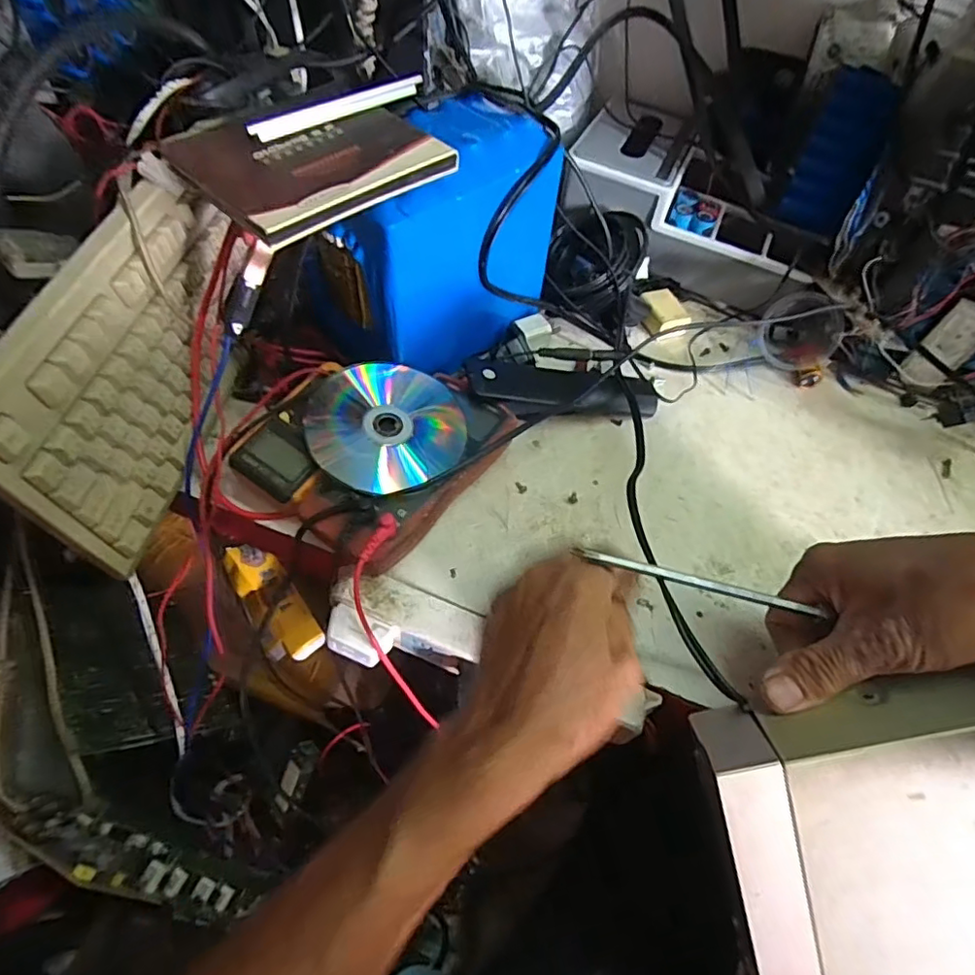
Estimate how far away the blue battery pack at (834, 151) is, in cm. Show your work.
Edge pixels: (876, 71), (804, 231)
Real span ≈ 16.0 cm
Span in pixels = sqrt((876 - 804)^2 + (231 - 71)^2) = 175 px
Focal length ≈ 580 px
Distance from the camera = focal length * real span / span in pixels = 580 * 16.0 / 175 = 53.0 cm
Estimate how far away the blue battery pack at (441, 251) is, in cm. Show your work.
Edge pixels: (529, 115), (361, 360)
Real span ≈ 24.2 cm
Span in pixels = sqrt((529 - 361)^2 + (360 - 115)^2) = 297 px
Distance from the camera = focal length * real span / span in pixels = 580 * 24.2 / 297 = 47.3 cm
